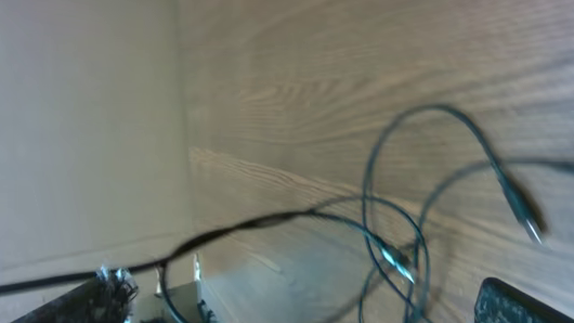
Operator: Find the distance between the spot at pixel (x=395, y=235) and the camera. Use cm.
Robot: 35 cm
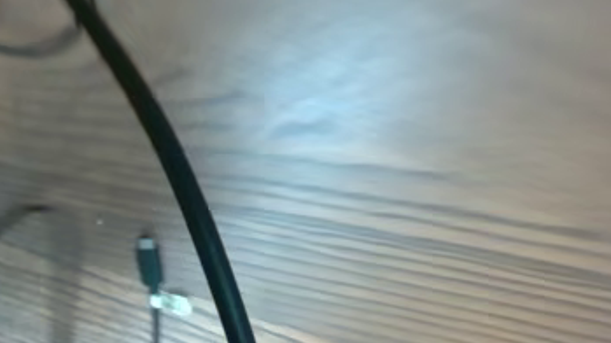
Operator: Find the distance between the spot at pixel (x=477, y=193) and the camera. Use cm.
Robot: 33 cm
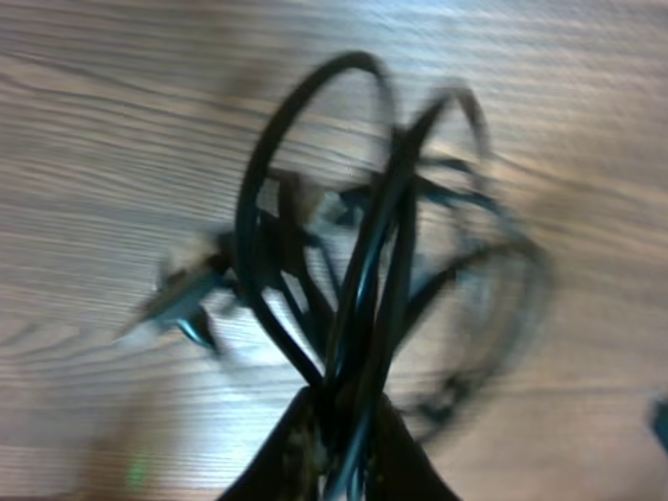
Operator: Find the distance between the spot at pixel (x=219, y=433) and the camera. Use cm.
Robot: 36 cm
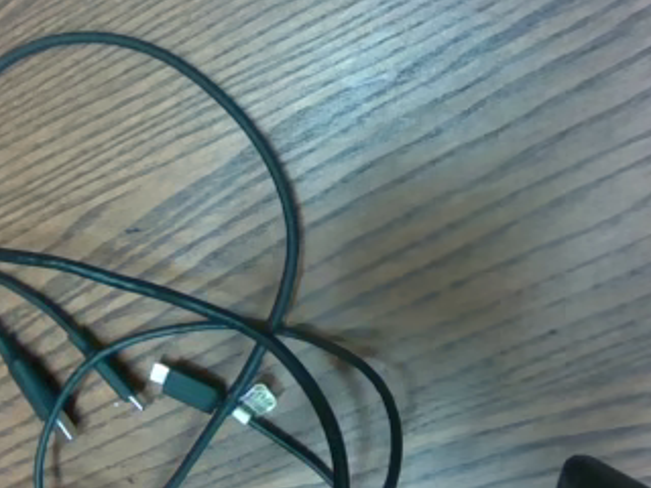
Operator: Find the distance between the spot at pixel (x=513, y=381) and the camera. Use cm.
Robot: 23 cm
